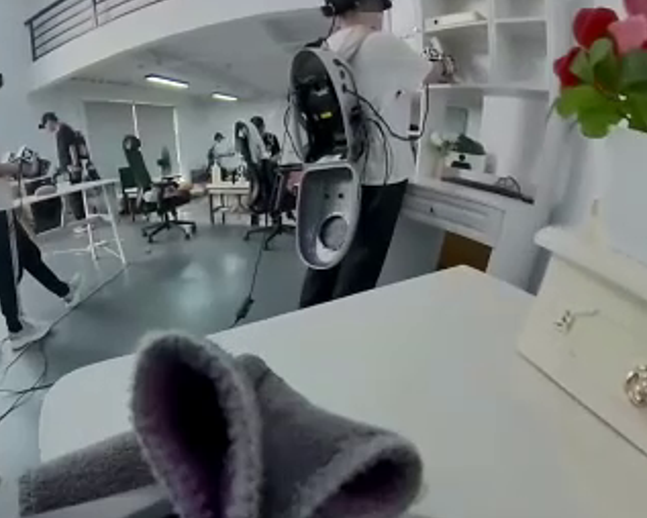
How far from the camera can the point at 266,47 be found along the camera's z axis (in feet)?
12.24

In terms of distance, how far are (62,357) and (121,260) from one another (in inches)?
58.46

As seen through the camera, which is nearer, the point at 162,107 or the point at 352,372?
the point at 352,372

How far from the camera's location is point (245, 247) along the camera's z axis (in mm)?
2897

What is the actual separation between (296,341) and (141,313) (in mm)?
1850

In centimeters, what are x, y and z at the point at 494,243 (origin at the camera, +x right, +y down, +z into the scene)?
(68.8, -7.9, 125.2)

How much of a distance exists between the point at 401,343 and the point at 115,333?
176.2 centimetres

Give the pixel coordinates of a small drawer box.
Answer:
(643,374)

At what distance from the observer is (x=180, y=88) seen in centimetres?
446.8

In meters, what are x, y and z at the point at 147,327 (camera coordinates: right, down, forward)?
(-0.998, 0.370, 1.538)

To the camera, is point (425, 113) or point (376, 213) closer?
point (376, 213)

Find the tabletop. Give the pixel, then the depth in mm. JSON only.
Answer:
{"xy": [439, 366], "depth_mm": 198}

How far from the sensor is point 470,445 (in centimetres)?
13.7

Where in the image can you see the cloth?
(235, 447)

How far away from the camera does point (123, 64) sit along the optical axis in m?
3.52

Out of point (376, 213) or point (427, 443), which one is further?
point (376, 213)

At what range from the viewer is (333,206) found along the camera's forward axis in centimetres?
149.1

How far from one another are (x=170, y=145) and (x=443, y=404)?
5354 mm

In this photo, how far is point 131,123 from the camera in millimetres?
4198

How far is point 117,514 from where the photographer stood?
4.7 centimetres
